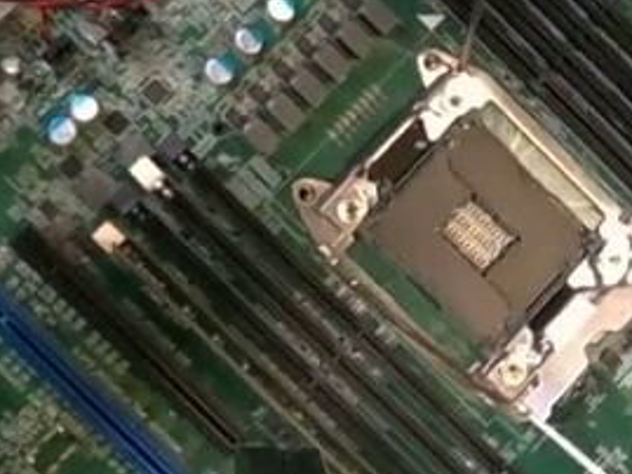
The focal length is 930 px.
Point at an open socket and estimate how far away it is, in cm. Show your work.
Location: (480, 233)
Edges: (378, 141), (595, 339)
Apparent size = √((595 - 378)² + (339 - 141)²) = 294 px
Physical size ≈ 8.7 cm
Distance from the camera = focal length · physical size / apparent size = 930 · 8.7 / 294 = 27.5 cm
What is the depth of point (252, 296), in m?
0.276
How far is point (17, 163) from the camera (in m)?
0.276
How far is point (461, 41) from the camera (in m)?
0.286
